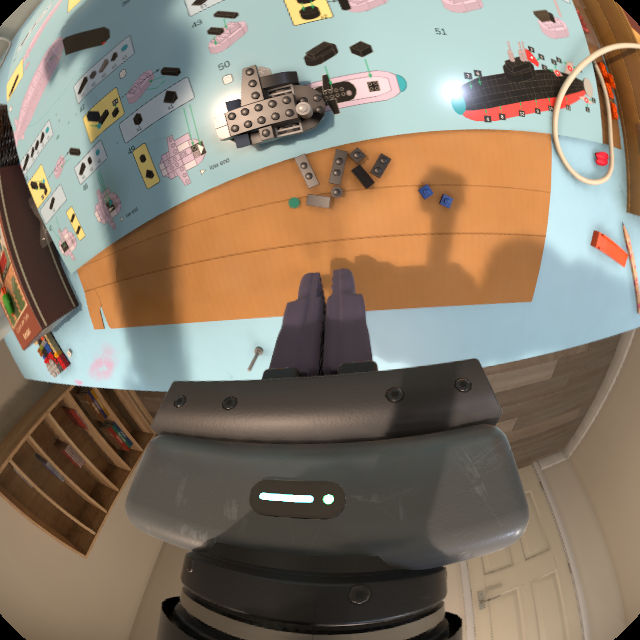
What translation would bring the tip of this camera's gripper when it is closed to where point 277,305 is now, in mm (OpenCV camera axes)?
(-39, 5, 51)

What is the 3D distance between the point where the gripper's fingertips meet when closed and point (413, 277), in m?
0.071

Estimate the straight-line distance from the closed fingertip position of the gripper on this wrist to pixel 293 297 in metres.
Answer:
0.054

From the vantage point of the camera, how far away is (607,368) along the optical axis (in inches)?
39.77

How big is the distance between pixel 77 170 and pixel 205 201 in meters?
0.150

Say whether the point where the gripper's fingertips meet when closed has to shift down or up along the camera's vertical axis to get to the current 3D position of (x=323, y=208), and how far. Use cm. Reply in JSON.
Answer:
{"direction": "up", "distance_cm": 5.9}

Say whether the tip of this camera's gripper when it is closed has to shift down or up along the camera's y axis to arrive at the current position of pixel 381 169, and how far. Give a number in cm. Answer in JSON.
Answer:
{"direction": "up", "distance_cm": 8.0}

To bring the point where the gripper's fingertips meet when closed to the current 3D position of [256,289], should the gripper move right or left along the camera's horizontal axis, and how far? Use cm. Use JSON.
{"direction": "left", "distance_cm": 5.5}

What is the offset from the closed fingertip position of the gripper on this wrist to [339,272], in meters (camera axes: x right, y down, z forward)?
(0.005, -0.009, -0.014)

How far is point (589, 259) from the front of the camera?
151mm

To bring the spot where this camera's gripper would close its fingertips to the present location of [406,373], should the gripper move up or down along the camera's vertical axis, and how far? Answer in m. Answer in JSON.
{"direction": "down", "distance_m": 0.030}

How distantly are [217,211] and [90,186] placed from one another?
14.0 centimetres

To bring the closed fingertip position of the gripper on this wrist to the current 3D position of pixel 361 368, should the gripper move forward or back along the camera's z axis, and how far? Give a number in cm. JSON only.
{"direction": "back", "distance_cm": 7.3}

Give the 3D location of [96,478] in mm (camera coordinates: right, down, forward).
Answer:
(-1442, 1023, 1024)

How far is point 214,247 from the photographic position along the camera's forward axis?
186mm

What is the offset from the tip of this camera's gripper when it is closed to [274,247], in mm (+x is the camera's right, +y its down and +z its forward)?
(-39, -36, 30)

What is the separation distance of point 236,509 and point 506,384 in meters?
1.507

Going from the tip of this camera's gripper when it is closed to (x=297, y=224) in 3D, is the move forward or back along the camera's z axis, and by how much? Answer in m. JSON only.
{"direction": "forward", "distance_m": 0.021}

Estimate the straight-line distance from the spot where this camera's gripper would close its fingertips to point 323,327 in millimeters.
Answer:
27

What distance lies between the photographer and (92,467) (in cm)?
91.1
